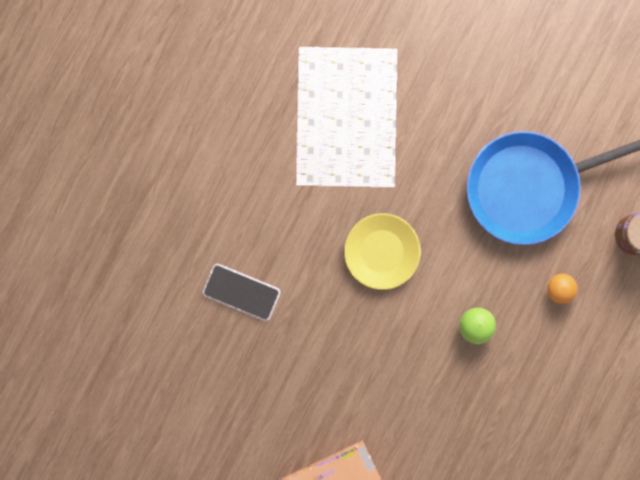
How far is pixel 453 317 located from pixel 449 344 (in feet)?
0.19

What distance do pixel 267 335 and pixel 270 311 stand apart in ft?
0.17

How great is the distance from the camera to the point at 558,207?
331.3 cm

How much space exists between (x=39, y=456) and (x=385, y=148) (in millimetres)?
991

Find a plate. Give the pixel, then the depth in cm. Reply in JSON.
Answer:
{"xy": [382, 251], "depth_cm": 330.9}

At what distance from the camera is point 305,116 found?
3322 millimetres

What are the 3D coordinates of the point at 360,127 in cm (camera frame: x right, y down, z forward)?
(8.7, -24.2, 332.1)

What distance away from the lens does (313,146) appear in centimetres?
332.0

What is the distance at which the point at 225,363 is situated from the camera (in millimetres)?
3303

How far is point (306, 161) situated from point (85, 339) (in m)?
0.61

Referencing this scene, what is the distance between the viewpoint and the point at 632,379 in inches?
130.10

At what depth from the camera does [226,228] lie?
3.31m

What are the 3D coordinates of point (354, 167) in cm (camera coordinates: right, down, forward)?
(7.4, -15.6, 331.8)

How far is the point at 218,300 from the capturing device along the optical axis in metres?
3.30

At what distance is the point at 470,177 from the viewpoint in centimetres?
327.7
